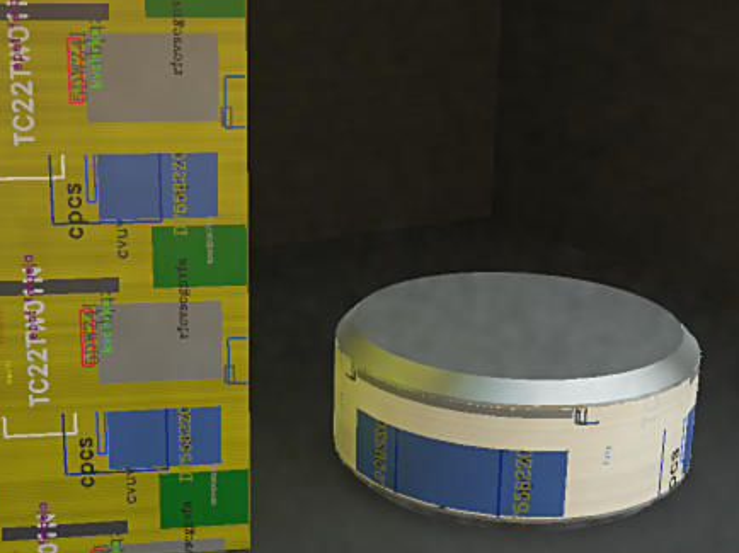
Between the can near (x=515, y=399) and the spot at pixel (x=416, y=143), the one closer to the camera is the can near (x=515, y=399).
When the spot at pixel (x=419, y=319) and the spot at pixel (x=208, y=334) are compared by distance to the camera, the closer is the spot at pixel (x=208, y=334).
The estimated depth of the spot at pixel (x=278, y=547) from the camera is 11.3 inches.
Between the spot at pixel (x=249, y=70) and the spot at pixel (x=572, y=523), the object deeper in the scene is the spot at pixel (x=249, y=70).
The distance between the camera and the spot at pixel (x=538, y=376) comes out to 11.3 inches.
